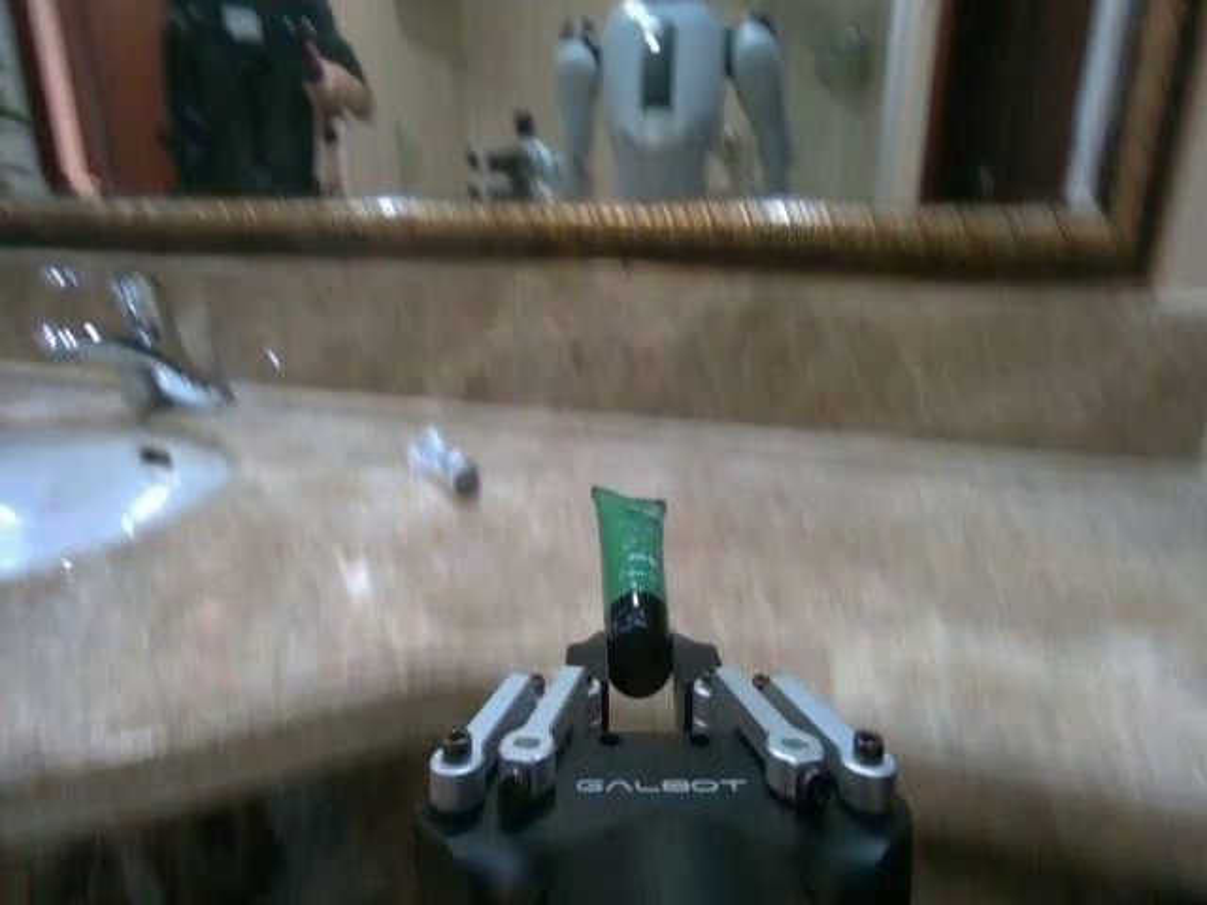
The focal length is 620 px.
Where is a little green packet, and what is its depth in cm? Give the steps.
Location: (630, 547)
Edges: (604, 593), (664, 587)
Size in the image = sqrt((664 - 604)^2 + (593 - 587)^2) = 60 px
True size ≈ 2.2 cm
Distance from the camera = focal length * true size / size in the image = 620 * 2.2 / 60 = 22.7 cm
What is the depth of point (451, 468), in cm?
53.8
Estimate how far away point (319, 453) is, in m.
0.62
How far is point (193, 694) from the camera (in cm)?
31.9
